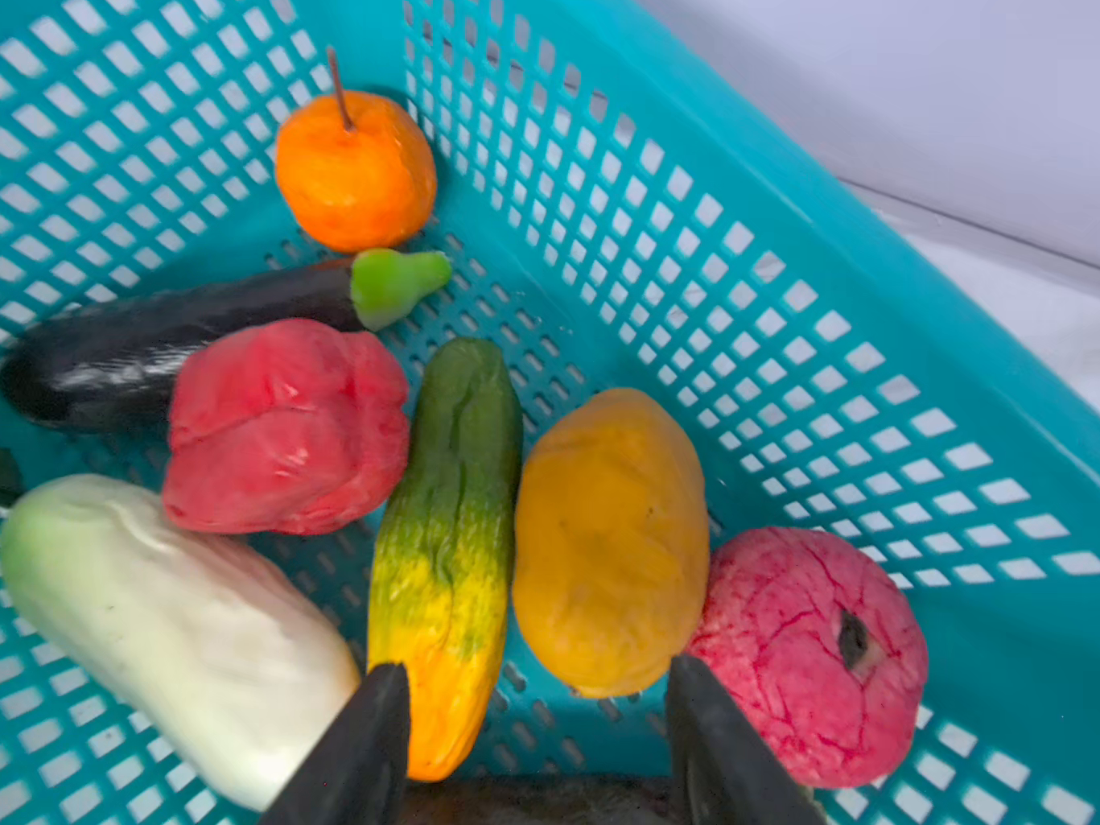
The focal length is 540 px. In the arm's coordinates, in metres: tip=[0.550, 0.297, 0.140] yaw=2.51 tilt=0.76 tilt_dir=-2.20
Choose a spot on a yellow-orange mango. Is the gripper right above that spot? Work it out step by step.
Yellow-orange mango: pixel (609, 537)
Spot straight below the gripper: (528, 644)
Gap right in the picture ≈ 0.022 m
Gap up in the picture ≈ 0.025 m
Picture right, in the arm's axes = (cos(yaw), sin(yaw)) = (cos(2.51), sin(2.51)) = (-0.807, 0.590)
Picture up, in the arm's axes = (-sin(yaw), cos(yaw)) = (-0.590, -0.807)
Move = gap right × picture right + gap up × picture up = 0.022 × (-0.807, 0.590) + 0.025 × (-0.590, -0.807) = (-0.033, -0.007) m
Goal = tip + move = (0.550, 0.297) + (-0.033, -0.007) = (0.517, 0.290) m
Distance to move = √((-0.033)² + (-0.007)²) = 0.034 m
Lined up (within 0.02 m)? 0.034 ≥ 0.02, so no
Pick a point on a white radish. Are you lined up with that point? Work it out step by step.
White radish: pixel (171, 621)
Spot straight below the gripper: (528, 644)
Gap right in the picture ≈ -0.101 m
Gap up in the picture ≈ 0.004 m
Picture right, in the arm's axes = (cos(yaw), sin(yaw)) = (cos(2.51), sin(2.51)) = (-0.807, 0.590)
Picture up, in the arm's axes = (-sin(yaw), cos(yaw)) = (-0.590, -0.807)
Move = gap right × picture right + gap up × picture up = -0.101 × (-0.807, 0.590) + 0.004 × (-0.590, -0.807) = (0.079, -0.063) m
Goal = tip + move = (0.550, 0.297) + (0.079, -0.063) = (0.629, 0.234) m
Distance to move = √(0.079² + (-0.063)²) = 0.101 m
Lined up (within 0.02 m)? 0.101 ≥ 0.02, so no
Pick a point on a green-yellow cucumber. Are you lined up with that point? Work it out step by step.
Green-yellow cucumber: pixel (451, 537)
Spot straight below the gripper: (528, 644)
Gap right in the picture ≈ -0.021 m
Gap up in the picture ≈ 0.025 m
Picture right, in the arm's axes = (cos(yaw), sin(yaw)) = (cos(2.51), sin(2.51)) = (-0.807, 0.590)
Picture up, in the arm's axes = (-sin(yaw), cos(yaw)) = (-0.590, -0.807)
Move = gap right × picture right + gap up × picture up = -0.021 × (-0.807, 0.590) + 0.025 × (-0.590, -0.807) = (0.002, -0.033) m
Goal = tip + move = (0.550, 0.297) + (0.002, -0.033) = (0.552, 0.264) m
Distance to move = √(0.002² + (-0.033)²) = 0.033 m
Lined up (within 0.02 m)? 0.033 ≥ 0.02, so no
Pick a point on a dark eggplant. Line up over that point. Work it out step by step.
Dark eggplant: pixel (171, 346)
Spot straight below the gripper: (528, 644)
Gap right in the picture ≈ -0.122 m
Gap up in the picture ≈ 0.085 m
Picture right, in the arm's axes = (cos(yaw), sin(yaw)) = (cos(2.51), sin(2.51)) = (-0.807, 0.590)
Picture up, in the arm's axes = (-sin(yaw), cos(yaw)) = (-0.590, -0.807)
Move = gap right × picture right + gap up × picture up = -0.122 × (-0.807, 0.590) + 0.085 × (-0.590, -0.807) = (0.048, -0.141) m
Goal = tip + move = (0.550, 0.297) + (0.048, -0.141) = (0.598, 0.156) m
Distance to move = √(0.048² + (-0.141)²) = 0.149 m
Lined up before moving (within 0.02 m)? 0.149 ≥ 0.02, so no
